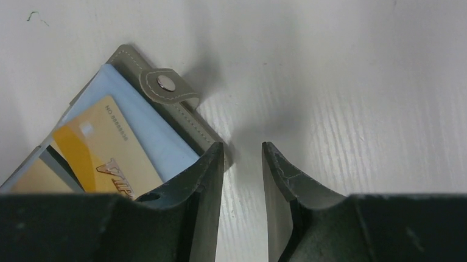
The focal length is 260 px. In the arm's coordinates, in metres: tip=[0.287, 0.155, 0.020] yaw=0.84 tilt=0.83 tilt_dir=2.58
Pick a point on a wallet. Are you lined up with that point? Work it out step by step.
Wallet: pixel (173, 143)
Where the gripper would land if lowered straight down: (246, 142)
Gap right in the image: about -0.043 m
Gap up in the image: about 0.000 m
Image right, in the arm's axes = (cos(yaw), sin(yaw)) = (cos(0.84), sin(0.84)) = (0.667, 0.745)
Image up, in the arm's axes = (-sin(yaw), cos(yaw)) = (-0.745, 0.667)
Move = gap right * image right + gap up * image up = -0.043 * (0.667, 0.745) + 0.000 * (-0.745, 0.667) = (-0.029, -0.032) m
Goal = tip + move = (0.287, 0.155) + (-0.029, -0.032) = (0.258, 0.123) m
Distance to move = sqrt((-0.029)^2 + (-0.032)^2) = 0.043 m
Lined up (within 0.02 m)? 0.043 >= 0.02, so no
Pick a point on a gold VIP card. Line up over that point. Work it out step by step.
Gold VIP card: pixel (101, 151)
Where the gripper would land if lowered straight down: (246, 142)
Gap right in the image: about -0.092 m
Gap up in the image: about -0.006 m
Image right, in the arm's axes = (cos(yaw), sin(yaw)) = (cos(0.84), sin(0.84)) = (0.667, 0.745)
Image up, in the arm's axes = (-sin(yaw), cos(yaw)) = (-0.745, 0.667)
Move = gap right * image right + gap up * image up = -0.092 * (0.667, 0.745) + (-0.006) * (-0.745, 0.667) = (-0.057, -0.073) m
Goal = tip + move = (0.287, 0.155) + (-0.057, -0.073) = (0.230, 0.082) m
Distance to move = sqrt((-0.057)^2 + (-0.073)^2) = 0.093 m
Lined up before the move (within 0.02 m)? 0.093 >= 0.02, so no
